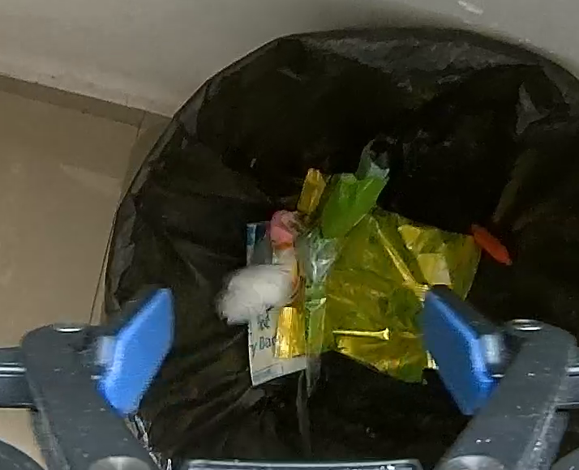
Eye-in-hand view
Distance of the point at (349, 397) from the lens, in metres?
Estimated at 0.440m.

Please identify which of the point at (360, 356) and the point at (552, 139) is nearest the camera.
That's the point at (552, 139).

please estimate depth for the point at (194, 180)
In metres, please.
About 0.315m from the camera.

